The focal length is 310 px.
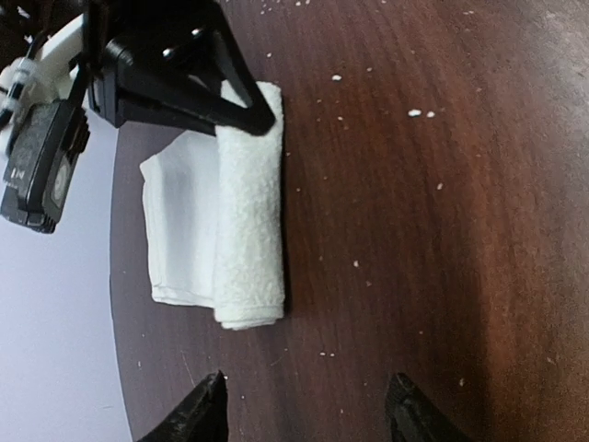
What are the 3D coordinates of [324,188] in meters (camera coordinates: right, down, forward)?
(0.010, -0.019, 0.142)

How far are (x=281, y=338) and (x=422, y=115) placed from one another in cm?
12.4

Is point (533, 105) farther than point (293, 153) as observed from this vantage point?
No

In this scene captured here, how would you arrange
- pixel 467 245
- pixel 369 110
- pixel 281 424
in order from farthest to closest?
pixel 281 424, pixel 369 110, pixel 467 245

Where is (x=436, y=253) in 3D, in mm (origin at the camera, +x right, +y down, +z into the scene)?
(47, 8, 102)

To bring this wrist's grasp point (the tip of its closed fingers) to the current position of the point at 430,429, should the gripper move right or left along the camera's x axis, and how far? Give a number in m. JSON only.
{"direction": "right", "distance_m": 0.029}

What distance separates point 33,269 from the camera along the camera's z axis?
0.405m

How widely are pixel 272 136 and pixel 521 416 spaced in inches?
6.48

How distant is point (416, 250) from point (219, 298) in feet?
0.282

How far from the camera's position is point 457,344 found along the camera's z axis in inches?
3.62

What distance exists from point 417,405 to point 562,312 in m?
0.053

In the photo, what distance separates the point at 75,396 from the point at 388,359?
1.855 feet

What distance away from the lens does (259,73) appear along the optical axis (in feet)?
0.627

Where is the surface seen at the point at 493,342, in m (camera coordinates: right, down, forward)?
(0.062, 0.036, 0.083)

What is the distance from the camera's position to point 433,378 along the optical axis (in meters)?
0.096

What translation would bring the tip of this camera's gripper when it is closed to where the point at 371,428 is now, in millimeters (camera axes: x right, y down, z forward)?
(28, 31, 18)

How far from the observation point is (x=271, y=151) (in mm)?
156

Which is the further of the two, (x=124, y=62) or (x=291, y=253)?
(x=291, y=253)

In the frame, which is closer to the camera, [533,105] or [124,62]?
[533,105]

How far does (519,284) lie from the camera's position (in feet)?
0.261

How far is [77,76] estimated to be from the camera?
11.1 centimetres

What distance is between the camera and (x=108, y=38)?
10.2 centimetres

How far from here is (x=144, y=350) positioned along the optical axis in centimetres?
32.7

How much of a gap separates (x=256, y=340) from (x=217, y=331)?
0.148ft

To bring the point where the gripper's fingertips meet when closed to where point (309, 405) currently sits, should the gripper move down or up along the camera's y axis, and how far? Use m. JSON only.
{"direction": "down", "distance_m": 0.033}

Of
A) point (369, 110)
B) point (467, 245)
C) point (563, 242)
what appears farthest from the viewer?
point (369, 110)

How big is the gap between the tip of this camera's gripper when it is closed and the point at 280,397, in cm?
7.0
